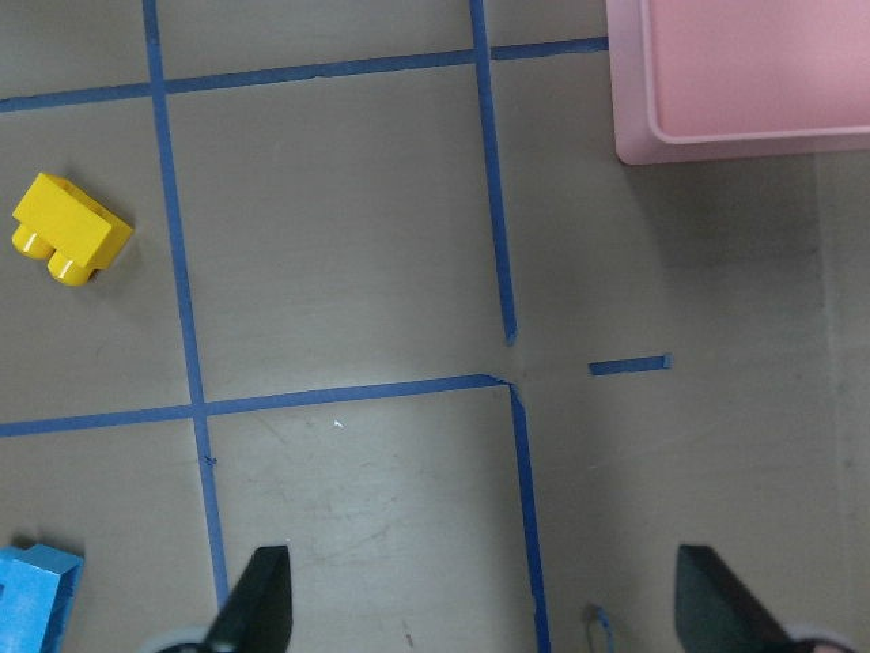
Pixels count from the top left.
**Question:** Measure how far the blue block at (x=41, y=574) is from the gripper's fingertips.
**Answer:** 43.5 cm

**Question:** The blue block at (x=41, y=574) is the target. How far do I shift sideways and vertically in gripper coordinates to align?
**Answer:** 30.1 cm left; 15.2 cm down

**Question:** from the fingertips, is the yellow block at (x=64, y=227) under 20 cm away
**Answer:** No

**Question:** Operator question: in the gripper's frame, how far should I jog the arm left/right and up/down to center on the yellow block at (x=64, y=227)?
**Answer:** 27.5 cm left; 9.6 cm up

